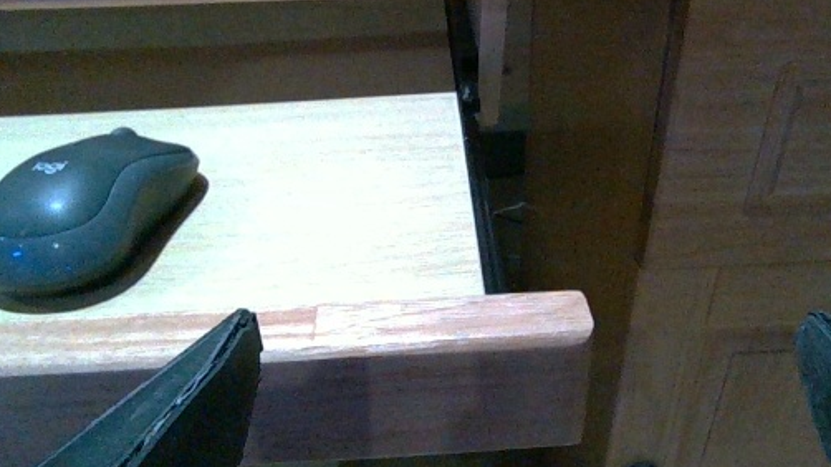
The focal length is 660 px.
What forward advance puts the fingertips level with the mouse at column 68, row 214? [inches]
4.1 inches
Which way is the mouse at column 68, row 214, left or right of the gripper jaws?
left
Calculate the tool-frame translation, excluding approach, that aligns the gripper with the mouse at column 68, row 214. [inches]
left by 5.5 inches and down by 1.8 inches
